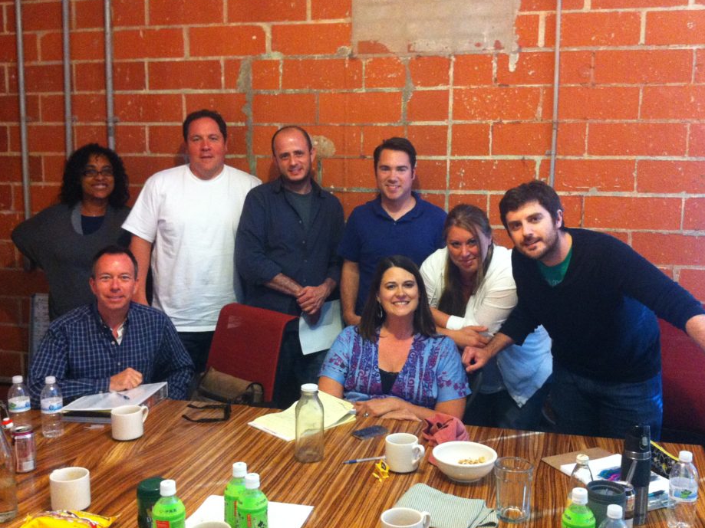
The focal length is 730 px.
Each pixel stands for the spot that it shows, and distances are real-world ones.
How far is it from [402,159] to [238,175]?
33.5 inches

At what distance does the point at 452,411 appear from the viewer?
7.84 ft

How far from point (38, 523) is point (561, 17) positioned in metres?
2.88

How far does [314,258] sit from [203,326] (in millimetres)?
623

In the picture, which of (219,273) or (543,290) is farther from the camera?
(219,273)

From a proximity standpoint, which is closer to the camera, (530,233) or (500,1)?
(530,233)

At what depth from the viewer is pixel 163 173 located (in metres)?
3.49

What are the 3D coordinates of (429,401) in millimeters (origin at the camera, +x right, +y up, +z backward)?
(258, -464, -2441)

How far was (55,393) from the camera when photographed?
7.22ft

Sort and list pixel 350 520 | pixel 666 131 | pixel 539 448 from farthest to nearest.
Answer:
pixel 666 131, pixel 539 448, pixel 350 520

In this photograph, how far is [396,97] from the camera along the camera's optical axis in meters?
3.50

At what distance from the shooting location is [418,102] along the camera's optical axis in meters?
3.48

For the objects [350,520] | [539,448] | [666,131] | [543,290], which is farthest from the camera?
[666,131]

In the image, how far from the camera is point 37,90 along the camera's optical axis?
3973 millimetres

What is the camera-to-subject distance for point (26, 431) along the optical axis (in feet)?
6.01

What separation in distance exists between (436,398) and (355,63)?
71.7 inches

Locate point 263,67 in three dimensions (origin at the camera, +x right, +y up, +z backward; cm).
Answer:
(-45, 99, -366)

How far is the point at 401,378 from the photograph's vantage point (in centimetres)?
245

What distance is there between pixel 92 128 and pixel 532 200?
103 inches

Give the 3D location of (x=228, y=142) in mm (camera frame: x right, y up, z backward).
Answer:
(-642, 630, -3751)

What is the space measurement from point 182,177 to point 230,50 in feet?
2.40

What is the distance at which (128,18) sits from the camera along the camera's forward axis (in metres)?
3.79

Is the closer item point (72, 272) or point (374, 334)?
point (374, 334)
